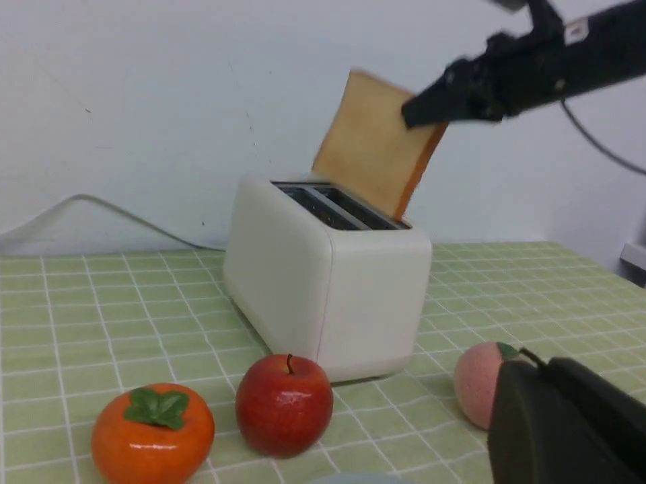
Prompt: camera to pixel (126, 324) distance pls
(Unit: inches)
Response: 24.3 in

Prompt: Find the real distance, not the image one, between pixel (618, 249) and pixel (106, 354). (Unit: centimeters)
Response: 114.0 cm

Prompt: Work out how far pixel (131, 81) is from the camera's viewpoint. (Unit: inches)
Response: 28.4 in

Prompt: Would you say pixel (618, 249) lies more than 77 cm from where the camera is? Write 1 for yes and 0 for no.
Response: 1

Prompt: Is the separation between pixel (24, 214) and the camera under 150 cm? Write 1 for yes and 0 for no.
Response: 1

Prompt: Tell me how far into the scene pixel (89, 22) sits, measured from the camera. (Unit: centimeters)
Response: 67.3 cm

